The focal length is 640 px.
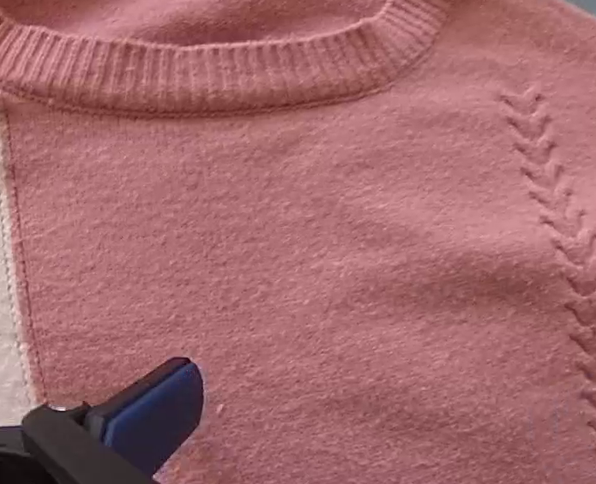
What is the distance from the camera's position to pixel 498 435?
18.5 cm

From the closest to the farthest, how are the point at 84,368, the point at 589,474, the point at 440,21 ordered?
the point at 84,368 → the point at 589,474 → the point at 440,21

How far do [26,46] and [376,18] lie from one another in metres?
0.128

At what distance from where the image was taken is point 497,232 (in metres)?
0.207

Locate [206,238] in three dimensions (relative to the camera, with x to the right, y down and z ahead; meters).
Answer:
(-0.027, -0.001, 0.189)

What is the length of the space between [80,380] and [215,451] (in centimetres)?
4.1

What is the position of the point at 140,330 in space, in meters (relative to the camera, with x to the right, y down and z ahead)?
(-0.044, 0.025, 0.174)

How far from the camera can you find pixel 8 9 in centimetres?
19.3

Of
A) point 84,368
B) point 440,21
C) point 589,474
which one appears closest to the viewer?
point 84,368

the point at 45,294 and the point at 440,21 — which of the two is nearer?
the point at 45,294

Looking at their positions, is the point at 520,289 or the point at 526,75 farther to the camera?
the point at 526,75

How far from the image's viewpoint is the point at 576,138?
0.236 m

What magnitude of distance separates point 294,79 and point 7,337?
0.402 feet

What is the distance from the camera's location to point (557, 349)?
200mm

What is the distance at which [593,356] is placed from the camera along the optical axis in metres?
0.200

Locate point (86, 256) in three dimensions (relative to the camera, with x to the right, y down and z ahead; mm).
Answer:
(-62, 5, 179)

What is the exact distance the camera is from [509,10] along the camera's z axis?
0.249 meters

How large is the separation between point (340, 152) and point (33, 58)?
107mm

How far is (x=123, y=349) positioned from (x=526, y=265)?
0.130 m

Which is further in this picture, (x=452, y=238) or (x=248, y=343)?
(x=452, y=238)

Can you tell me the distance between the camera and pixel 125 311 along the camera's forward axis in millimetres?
175

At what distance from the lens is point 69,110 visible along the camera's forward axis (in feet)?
0.626
